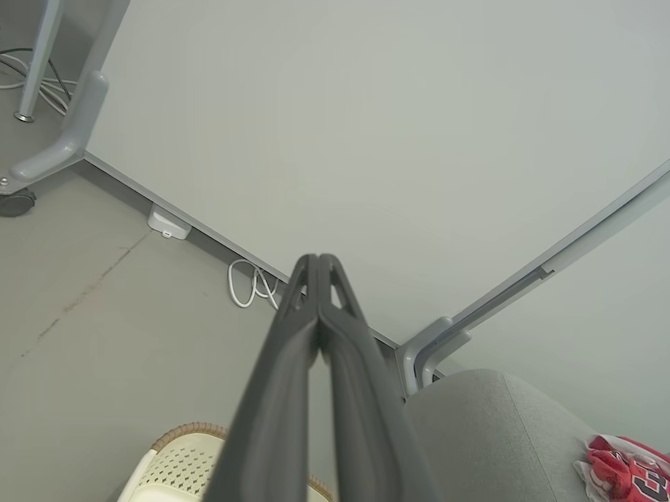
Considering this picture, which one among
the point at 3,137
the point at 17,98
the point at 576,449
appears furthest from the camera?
the point at 17,98

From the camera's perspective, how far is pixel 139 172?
711 millimetres

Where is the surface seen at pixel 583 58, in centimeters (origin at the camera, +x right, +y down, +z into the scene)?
(43.3, -33.6, 57.3)

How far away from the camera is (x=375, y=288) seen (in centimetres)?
87.1

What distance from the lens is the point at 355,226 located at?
77.2 centimetres

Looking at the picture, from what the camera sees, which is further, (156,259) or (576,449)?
(156,259)

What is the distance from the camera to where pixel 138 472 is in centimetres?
31.4

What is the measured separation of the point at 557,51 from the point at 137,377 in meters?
0.894

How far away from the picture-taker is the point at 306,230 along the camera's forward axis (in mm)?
780

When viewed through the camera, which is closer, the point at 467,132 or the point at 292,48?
the point at 292,48

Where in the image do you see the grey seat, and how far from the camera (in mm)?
(495, 426), 567 mm

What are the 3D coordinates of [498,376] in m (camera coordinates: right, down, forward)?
(0.310, 0.238, 0.651)

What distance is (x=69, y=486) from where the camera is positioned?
403 millimetres

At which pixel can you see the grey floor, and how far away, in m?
(20, 349), 0.460 m

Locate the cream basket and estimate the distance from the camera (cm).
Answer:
(178, 464), 43.6 cm

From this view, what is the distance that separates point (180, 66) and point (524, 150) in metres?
0.671

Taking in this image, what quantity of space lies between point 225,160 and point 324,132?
0.213m

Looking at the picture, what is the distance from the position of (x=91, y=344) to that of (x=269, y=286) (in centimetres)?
43.6

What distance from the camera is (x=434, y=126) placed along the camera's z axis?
2.117ft

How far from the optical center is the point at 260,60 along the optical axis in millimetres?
589
